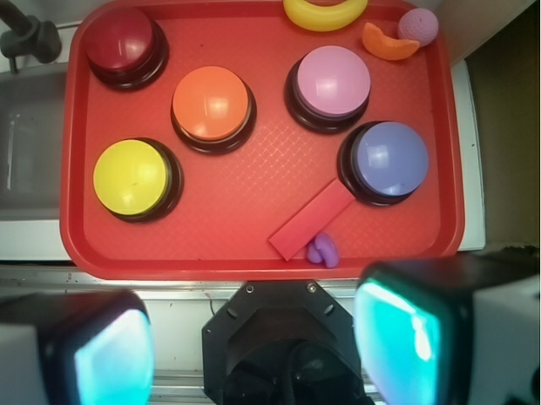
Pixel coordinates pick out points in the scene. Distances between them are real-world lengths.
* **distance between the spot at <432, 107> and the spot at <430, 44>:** 2.8 in.
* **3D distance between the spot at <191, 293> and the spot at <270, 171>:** 5.8 in.
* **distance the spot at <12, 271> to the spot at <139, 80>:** 9.8 in.
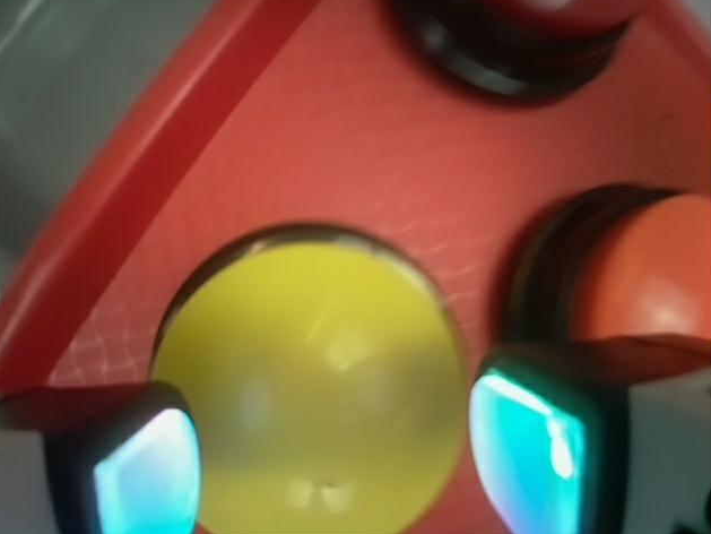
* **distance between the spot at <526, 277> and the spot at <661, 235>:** 1.3 in.
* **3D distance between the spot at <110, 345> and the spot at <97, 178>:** 1.9 in.
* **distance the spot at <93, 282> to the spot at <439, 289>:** 3.9 in.
